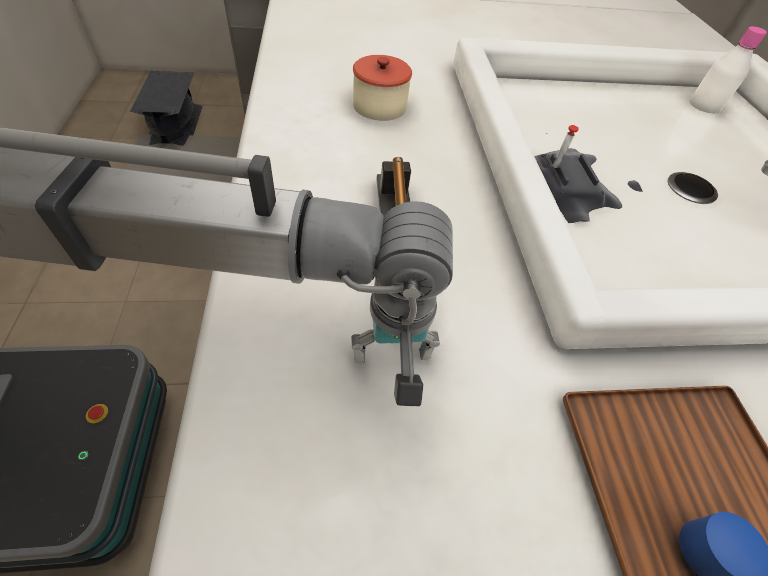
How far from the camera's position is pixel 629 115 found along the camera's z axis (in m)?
0.950

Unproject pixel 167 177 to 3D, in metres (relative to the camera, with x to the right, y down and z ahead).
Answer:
(-0.189, -0.096, 0.379)

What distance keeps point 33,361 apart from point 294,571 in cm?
107.8

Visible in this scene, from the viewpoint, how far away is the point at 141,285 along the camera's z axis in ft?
5.262

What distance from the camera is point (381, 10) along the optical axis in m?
1.211

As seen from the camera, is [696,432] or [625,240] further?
[625,240]

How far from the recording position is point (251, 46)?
1396 mm

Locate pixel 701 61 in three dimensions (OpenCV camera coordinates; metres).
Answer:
(0.746, -0.532, 1.022)

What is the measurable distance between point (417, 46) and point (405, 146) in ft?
1.422

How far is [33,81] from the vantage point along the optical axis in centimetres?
193.9

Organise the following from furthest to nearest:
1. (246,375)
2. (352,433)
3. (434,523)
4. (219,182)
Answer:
(246,375), (352,433), (434,523), (219,182)

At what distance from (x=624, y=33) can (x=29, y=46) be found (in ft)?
7.785

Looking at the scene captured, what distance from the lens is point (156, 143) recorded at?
2098 millimetres

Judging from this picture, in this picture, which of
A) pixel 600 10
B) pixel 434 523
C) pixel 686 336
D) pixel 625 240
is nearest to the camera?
pixel 434 523

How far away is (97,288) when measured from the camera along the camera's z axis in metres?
1.580

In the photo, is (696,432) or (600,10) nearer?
(696,432)

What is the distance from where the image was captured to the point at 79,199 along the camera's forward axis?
1.160 ft

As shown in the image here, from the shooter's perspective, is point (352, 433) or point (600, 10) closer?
point (352, 433)

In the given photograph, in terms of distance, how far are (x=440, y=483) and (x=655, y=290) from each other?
36.6 centimetres

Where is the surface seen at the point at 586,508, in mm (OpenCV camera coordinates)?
(211, 230, 453)

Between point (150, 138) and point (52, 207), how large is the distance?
2.112 m

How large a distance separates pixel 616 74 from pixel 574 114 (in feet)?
0.703

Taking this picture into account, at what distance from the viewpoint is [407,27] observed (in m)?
1.156
